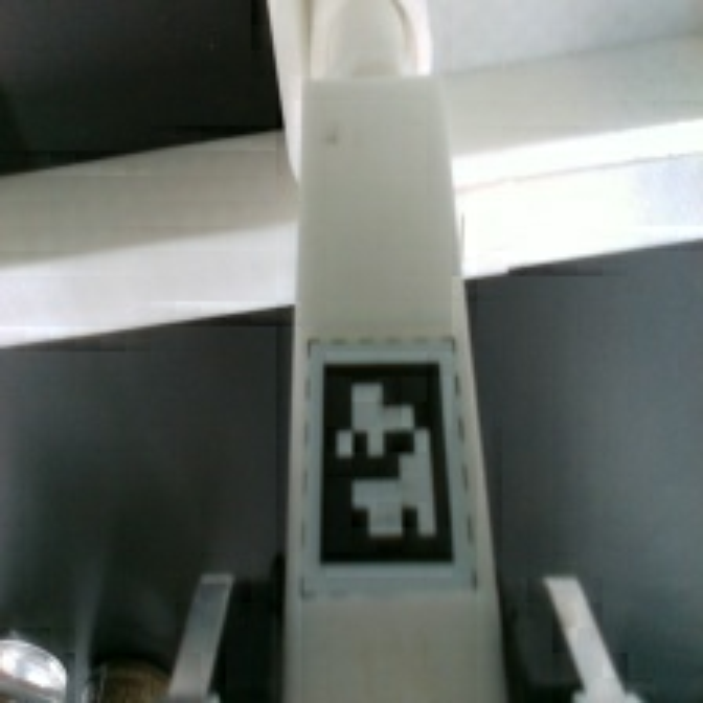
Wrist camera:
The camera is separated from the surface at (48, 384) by 23 centimetres.
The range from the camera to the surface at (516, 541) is 29 centimetres.
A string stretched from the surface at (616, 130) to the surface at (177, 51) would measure 14 centimetres.
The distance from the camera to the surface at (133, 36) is 16 centimetres.
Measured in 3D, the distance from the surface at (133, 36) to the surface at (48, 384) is 12 centimetres.
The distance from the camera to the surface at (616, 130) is 14 centimetres.
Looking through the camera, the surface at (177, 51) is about 16 centimetres away.
